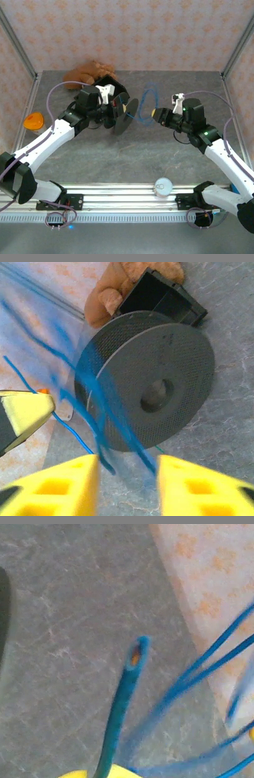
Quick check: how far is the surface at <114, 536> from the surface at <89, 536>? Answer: That's roughly 7 cm.
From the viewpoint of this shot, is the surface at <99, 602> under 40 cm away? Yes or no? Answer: No
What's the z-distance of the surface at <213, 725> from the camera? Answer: Depth: 65 cm.
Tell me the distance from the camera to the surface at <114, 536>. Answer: 60 cm.
